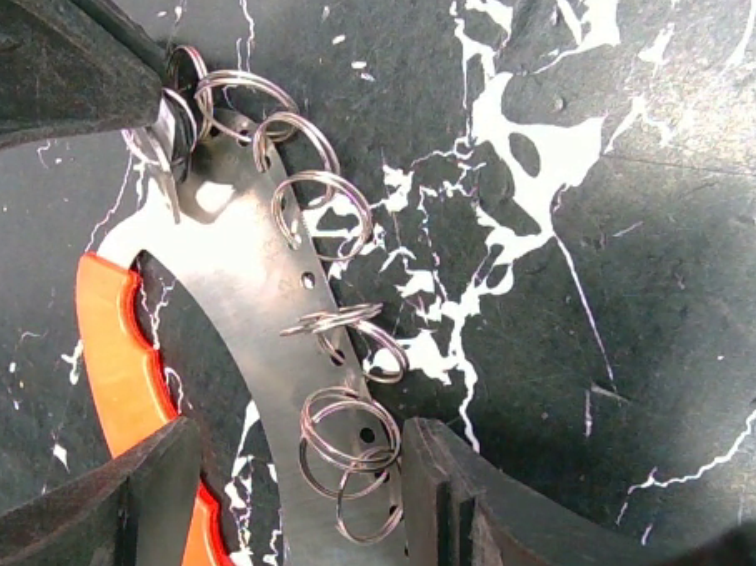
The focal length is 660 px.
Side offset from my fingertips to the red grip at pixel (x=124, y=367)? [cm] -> For the fingers to line up with the red grip at pixel (x=124, y=367), the hand should shift 5.2 centimetres to the left.
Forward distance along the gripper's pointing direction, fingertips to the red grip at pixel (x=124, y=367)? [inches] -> Only counting the approach direction, the red grip at pixel (x=124, y=367) is forward of the fingertip plane by 1.4 inches.
